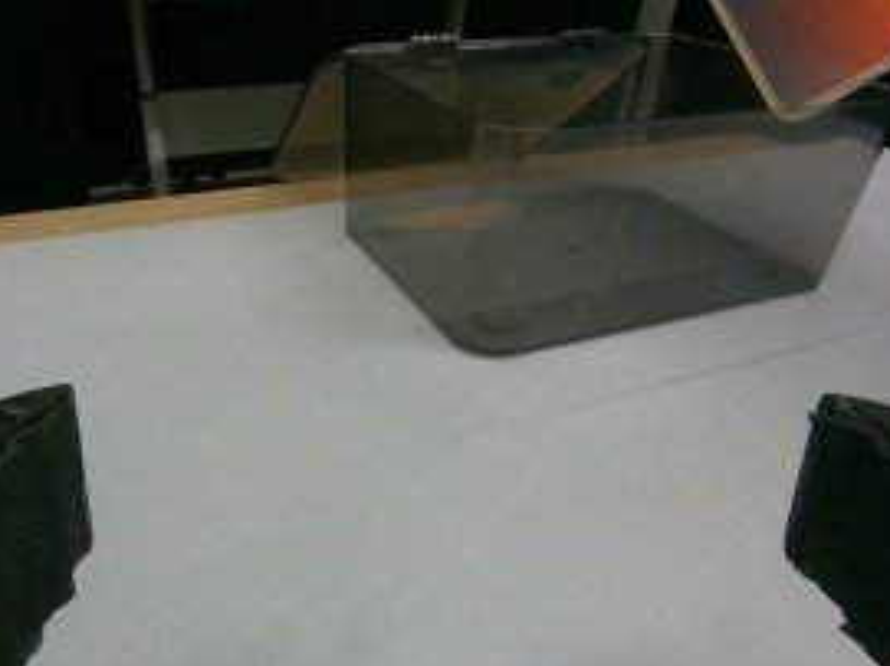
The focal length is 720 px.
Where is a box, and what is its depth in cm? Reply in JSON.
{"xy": [589, 198], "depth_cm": 28.3}
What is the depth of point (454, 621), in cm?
20.2
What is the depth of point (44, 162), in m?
1.594
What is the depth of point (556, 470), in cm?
25.6
